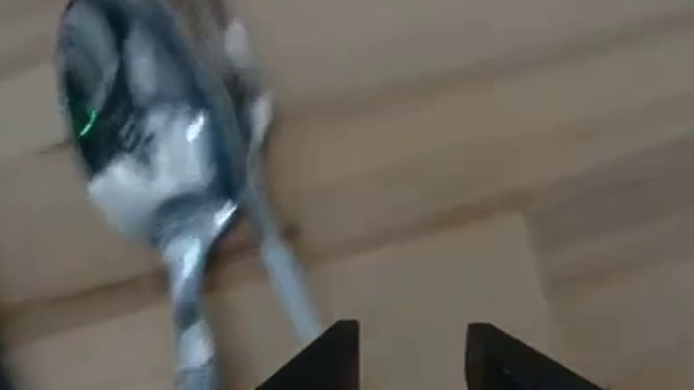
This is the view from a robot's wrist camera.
Q: Determine whether the spoon at x=141, y=121 lies to the right or left of the gripper in image coordinates.
A. left
B. right
A: A
Q: Along the gripper's pointing axis, does a displacement of 70 mm bring the fingertips beyond the plane level with the spoon at x=141, y=121?
A. Yes
B. No
A: A
